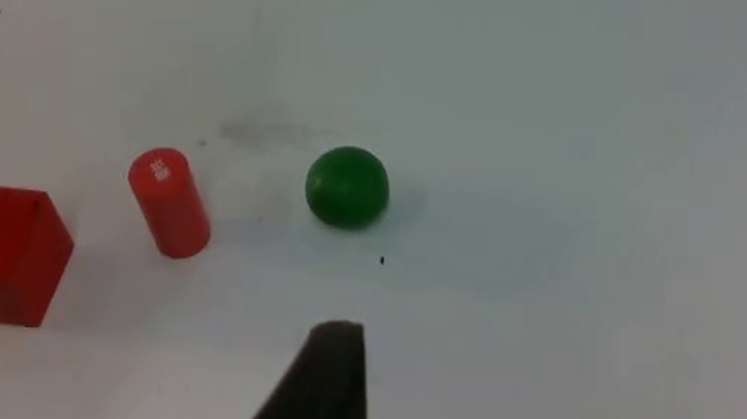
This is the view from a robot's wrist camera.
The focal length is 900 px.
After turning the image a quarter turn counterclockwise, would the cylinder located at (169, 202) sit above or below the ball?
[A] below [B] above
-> A
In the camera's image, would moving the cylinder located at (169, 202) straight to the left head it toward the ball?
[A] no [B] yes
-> A
